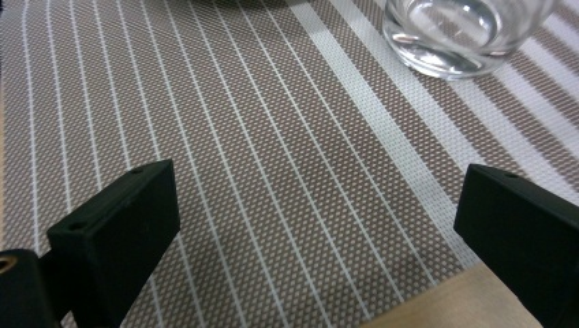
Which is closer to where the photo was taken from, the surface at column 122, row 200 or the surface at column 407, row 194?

surface at column 122, row 200

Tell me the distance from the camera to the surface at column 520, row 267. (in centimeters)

7.0

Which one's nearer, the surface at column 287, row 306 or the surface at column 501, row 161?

surface at column 287, row 306

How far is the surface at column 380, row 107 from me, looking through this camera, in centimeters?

13.5

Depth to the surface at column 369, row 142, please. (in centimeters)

12.7

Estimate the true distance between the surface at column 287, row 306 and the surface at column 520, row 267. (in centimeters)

6.8

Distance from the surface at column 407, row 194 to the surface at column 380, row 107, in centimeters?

4.2

